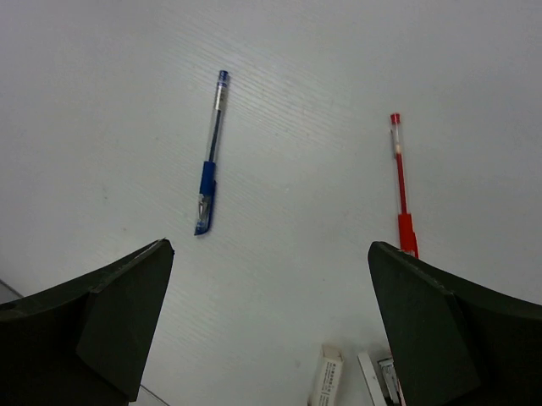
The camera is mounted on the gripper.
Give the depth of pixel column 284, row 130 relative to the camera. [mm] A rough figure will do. Close to 290 millimetres.
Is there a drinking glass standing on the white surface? No, there is no drinking glass in view.
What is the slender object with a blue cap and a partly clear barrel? A pen
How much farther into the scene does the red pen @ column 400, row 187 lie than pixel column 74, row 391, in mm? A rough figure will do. Around 194 millimetres, I think.
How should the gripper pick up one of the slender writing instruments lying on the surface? It should close its jaws gently across the middle of the barrel.
